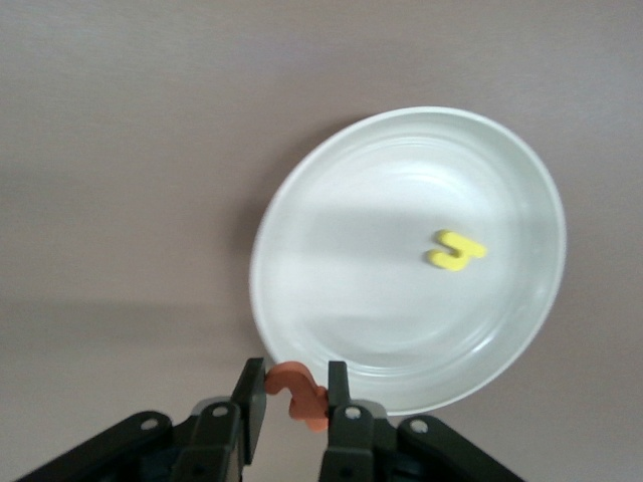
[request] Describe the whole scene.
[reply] A round white plate sits on a plain greyish-beige surface, with a small yellow curved piece resting on it. At the bottom, a black two-fingered gripper holds a small orange curved piece near the plate's edge.
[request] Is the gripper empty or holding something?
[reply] The gripper is holding a small orange piece.
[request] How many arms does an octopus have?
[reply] An octopus has eight arms.
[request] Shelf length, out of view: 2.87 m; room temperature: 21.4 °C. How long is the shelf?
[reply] 2.87 m
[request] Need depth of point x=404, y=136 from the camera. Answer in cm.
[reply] 22.6 cm
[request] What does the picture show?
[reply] It shows a black gripper holding a small orange piece beside a white plate that has a yellow piece on it.
